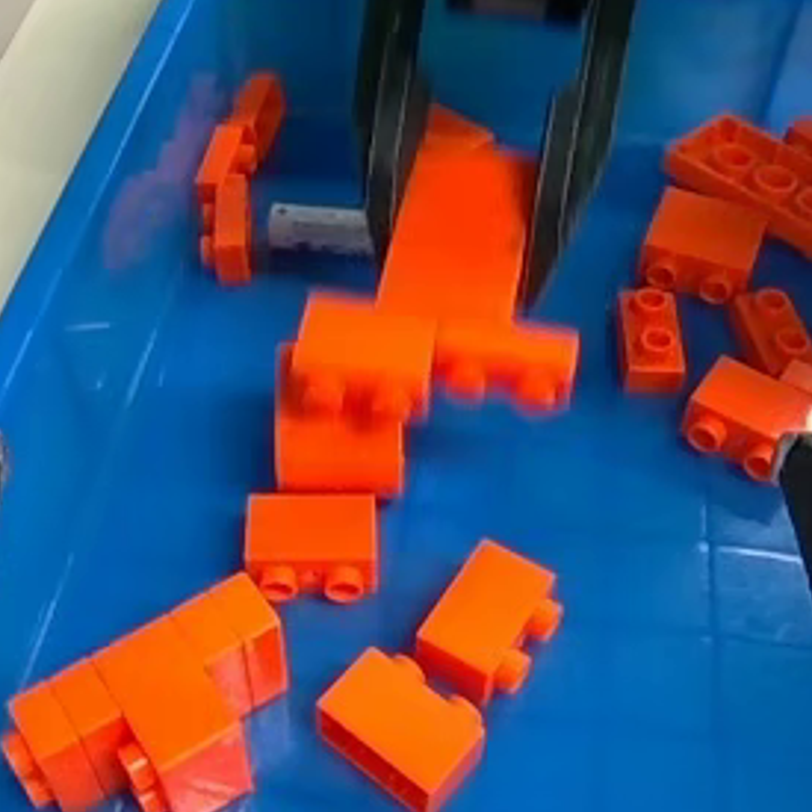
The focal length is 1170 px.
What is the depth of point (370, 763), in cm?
23.2
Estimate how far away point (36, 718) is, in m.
0.22
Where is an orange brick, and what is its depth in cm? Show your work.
Position in the image: (497, 603)
Endpoints: (453, 684), (529, 561)
Span in pixels = √((529 − 453)² + (684 − 561)²) = 145 px
Actual span ≈ 3.2 cm
Depth = focal length × actual span ÷ span in pixels = 1170 × 3.2 ÷ 145 = 25.8 cm
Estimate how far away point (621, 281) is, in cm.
32.5
